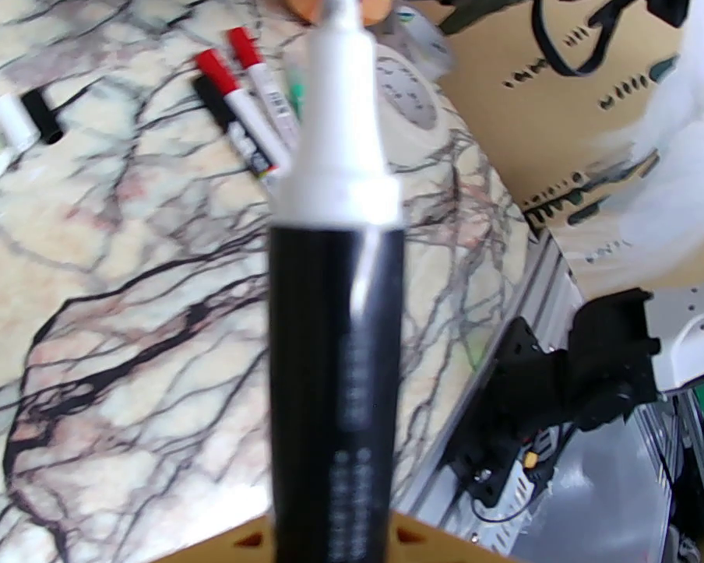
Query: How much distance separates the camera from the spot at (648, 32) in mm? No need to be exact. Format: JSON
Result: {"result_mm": 481}
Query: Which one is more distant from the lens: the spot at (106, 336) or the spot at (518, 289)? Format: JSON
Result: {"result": "spot at (518, 289)"}
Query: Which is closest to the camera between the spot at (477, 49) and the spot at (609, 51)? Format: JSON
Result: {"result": "spot at (609, 51)"}
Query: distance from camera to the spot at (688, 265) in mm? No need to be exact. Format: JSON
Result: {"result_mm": 587}
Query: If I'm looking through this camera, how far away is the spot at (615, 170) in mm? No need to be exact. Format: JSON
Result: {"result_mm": 586}
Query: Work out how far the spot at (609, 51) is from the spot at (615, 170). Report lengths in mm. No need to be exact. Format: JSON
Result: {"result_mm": 152}
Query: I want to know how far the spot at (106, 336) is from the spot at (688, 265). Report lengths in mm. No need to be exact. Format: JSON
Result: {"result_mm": 677}
